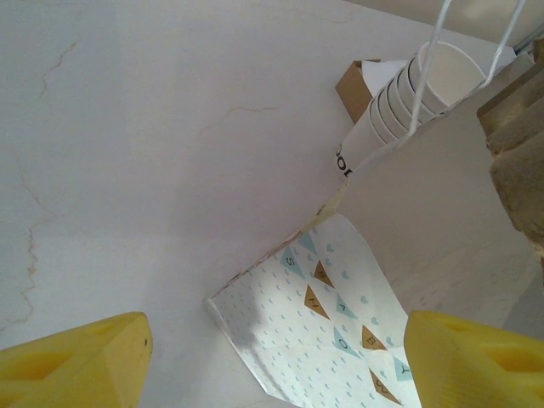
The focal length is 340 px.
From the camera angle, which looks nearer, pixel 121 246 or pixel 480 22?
pixel 121 246

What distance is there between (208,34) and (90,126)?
226 mm

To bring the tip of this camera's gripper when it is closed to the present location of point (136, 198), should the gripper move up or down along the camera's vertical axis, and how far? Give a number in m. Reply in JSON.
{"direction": "up", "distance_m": 0.040}

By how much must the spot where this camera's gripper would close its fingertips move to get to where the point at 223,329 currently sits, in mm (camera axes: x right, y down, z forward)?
(-51, 91, 240)

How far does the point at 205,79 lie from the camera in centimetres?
45.6

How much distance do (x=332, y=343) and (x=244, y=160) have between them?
29.7cm

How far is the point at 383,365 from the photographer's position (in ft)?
0.47

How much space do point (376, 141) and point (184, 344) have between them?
29.5cm

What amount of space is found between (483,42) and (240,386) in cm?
87.5

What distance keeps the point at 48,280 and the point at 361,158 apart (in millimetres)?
359

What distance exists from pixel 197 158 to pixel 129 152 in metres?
0.08

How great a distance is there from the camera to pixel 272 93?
0.49 meters

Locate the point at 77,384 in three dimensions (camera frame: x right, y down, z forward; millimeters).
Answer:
(-37, 34, 62)

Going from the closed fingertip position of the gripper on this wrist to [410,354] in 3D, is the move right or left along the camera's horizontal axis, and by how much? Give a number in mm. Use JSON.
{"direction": "right", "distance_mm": 36}

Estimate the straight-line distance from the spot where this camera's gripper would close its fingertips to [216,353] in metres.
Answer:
0.27

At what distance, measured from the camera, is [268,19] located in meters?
0.54

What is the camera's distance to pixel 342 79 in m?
0.51

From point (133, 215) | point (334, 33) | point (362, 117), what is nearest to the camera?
point (133, 215)

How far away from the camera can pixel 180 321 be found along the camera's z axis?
332 millimetres

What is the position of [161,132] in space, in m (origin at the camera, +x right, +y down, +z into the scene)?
(-0.135, -0.087, 0.404)

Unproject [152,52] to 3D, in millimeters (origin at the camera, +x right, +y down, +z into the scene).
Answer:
(-161, -203, 445)

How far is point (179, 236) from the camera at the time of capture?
1.196 ft

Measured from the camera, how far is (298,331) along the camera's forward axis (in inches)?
7.49

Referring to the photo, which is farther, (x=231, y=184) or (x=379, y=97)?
(x=231, y=184)

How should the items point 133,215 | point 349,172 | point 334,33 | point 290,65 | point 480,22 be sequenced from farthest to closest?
point 480,22
point 334,33
point 290,65
point 349,172
point 133,215

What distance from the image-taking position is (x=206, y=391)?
0.32 meters

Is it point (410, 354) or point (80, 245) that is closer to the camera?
point (410, 354)
